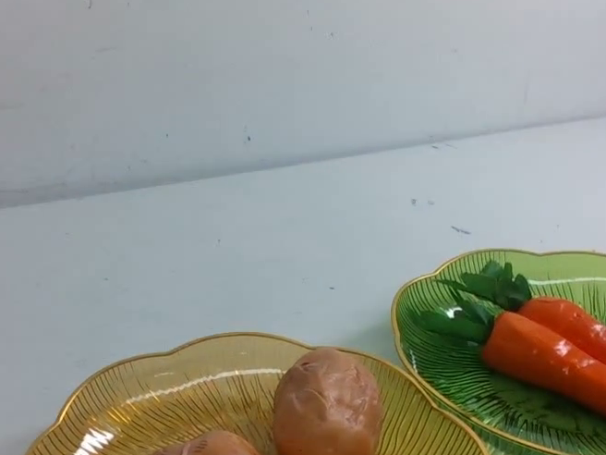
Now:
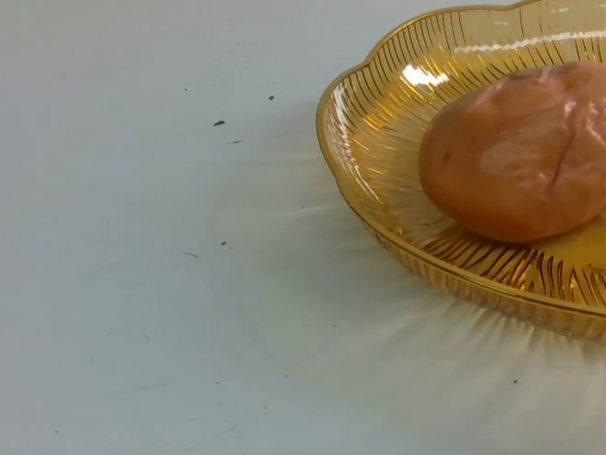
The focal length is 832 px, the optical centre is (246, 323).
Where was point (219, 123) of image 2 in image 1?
out of view
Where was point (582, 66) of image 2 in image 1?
[211, 441]
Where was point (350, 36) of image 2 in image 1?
[50, 361]
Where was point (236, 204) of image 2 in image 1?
out of view
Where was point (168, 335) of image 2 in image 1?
out of view
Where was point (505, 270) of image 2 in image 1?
out of view
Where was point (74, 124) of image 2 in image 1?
out of view
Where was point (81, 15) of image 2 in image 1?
out of view
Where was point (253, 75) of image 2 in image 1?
out of view
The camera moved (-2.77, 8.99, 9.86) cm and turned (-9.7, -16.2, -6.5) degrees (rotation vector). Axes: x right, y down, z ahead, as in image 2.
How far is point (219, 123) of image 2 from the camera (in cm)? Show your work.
In image 1: out of view, so can't triangulate
Estimated depth ≈ 42.9 cm
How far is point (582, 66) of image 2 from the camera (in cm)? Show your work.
In image 1: (211, 441)
Lens distortion: small
With the camera's turn undone = (211, 441) rotated by (9.7, 16.2, 6.5) degrees = (444, 309)
Disparity in y = 309 - 66 = 243 px
Pixels from centre = 309 - 323 = -14 px
Depth = (focal length * move down - pixels from centre * move ahead) / disparity = (832 * 8.99 - (-14) * 9.86) / 243 = (7479.68 - (-138.04)) / 243 = 7617.72 / 243 = 31.3 cm
